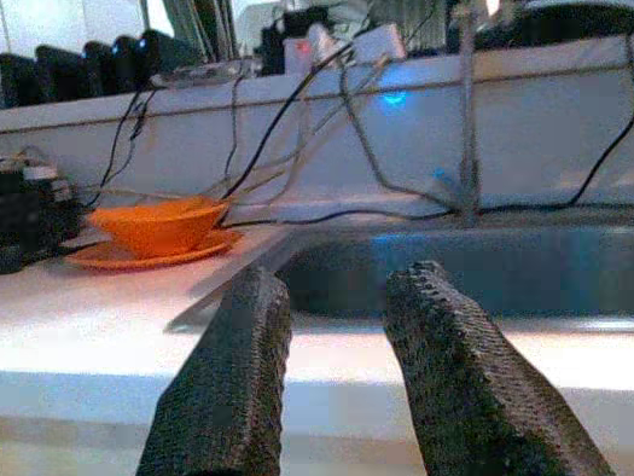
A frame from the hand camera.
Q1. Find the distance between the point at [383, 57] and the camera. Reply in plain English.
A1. The range from the camera to the point at [383, 57] is 67.5 cm.

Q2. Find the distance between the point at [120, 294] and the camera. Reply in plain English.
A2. The range from the camera to the point at [120, 294] is 46.3 cm.

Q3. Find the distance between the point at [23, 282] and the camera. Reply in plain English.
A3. The range from the camera to the point at [23, 282] is 54.5 cm.

